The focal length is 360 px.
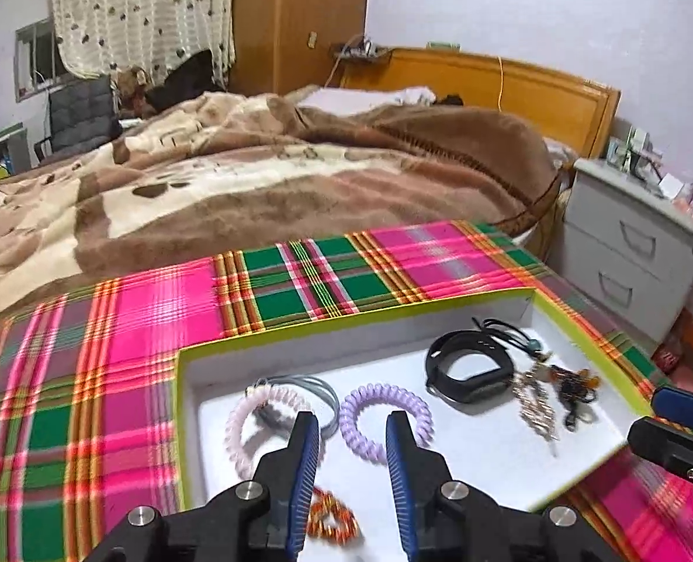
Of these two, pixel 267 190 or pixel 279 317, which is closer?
pixel 279 317

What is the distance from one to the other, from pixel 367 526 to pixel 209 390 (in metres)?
0.128

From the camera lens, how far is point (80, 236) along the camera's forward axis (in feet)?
1.690

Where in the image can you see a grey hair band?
(322,391)

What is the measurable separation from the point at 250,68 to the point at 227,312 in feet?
7.039

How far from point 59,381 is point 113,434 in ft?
0.266

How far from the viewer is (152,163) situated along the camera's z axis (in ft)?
2.804

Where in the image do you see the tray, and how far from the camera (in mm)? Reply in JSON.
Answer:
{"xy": [588, 388], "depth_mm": 201}

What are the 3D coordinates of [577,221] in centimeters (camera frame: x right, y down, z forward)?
(57.5, -16.9, 76.1)

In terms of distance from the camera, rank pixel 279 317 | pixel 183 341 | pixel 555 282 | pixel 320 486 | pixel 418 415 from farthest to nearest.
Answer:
pixel 555 282
pixel 279 317
pixel 183 341
pixel 418 415
pixel 320 486

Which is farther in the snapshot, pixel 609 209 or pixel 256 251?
pixel 609 209

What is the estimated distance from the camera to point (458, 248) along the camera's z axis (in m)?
0.396

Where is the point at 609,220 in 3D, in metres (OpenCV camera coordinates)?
(0.627, -0.170, 0.690)

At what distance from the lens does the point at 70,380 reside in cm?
20.6

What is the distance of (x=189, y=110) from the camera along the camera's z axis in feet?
3.799

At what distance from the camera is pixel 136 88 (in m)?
1.743

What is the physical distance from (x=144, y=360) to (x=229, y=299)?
91 millimetres

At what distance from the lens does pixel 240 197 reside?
623 mm

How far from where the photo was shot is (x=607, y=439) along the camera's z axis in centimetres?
18.6
